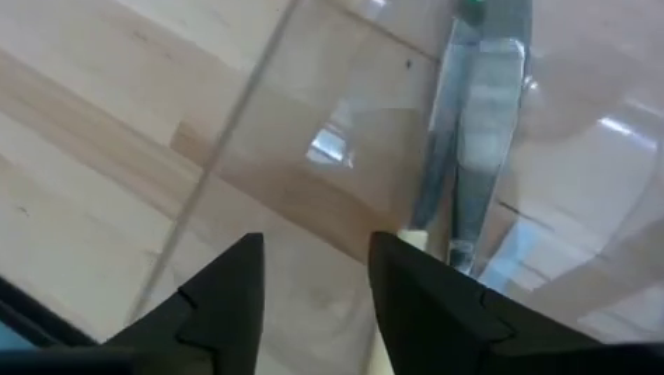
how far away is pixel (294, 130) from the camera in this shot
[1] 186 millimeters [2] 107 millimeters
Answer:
1
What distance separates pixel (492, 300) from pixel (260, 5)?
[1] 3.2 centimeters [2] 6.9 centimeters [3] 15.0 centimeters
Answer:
3
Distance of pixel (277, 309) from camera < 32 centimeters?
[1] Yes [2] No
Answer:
1
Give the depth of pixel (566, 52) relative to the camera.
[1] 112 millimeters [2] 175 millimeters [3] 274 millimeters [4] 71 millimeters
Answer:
2
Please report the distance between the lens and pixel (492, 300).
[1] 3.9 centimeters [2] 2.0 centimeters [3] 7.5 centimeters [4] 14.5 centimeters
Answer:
3
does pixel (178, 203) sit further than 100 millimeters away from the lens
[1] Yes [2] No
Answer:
1
